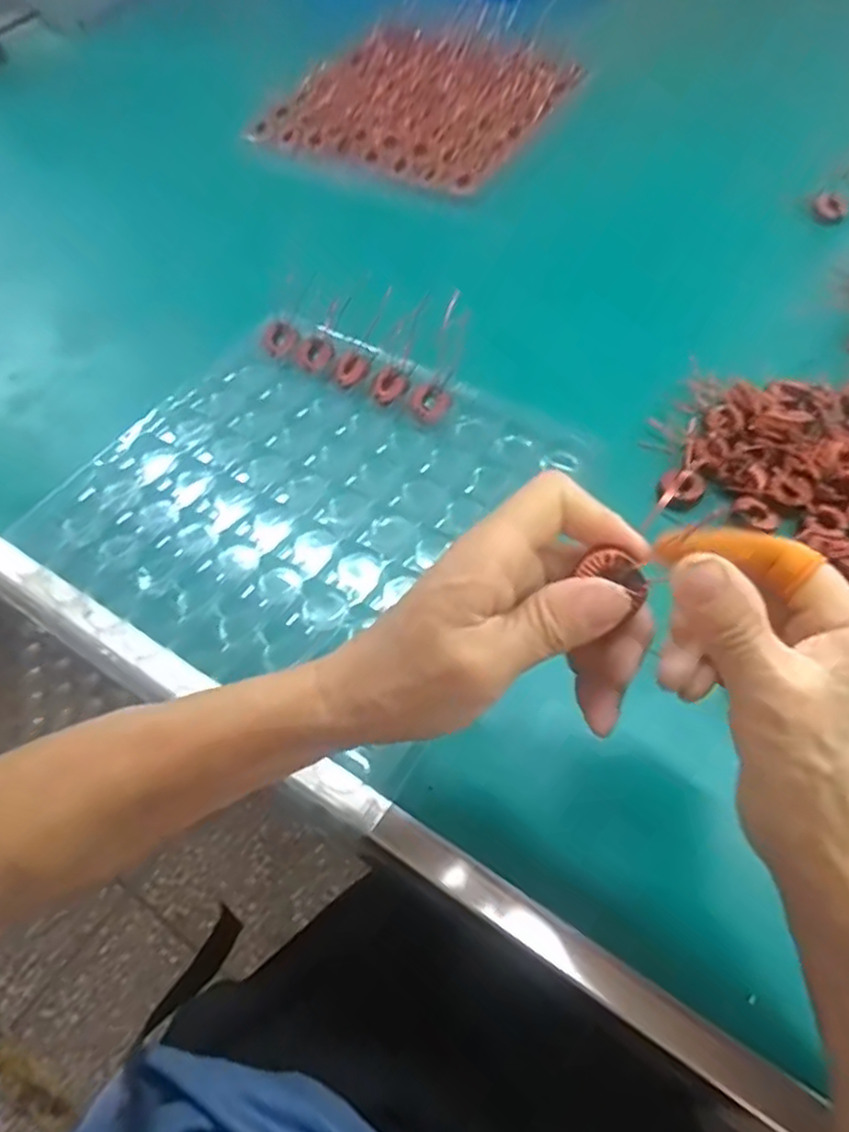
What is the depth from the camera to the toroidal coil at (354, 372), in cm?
50.6
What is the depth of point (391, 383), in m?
0.491
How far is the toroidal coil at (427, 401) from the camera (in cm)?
48.3
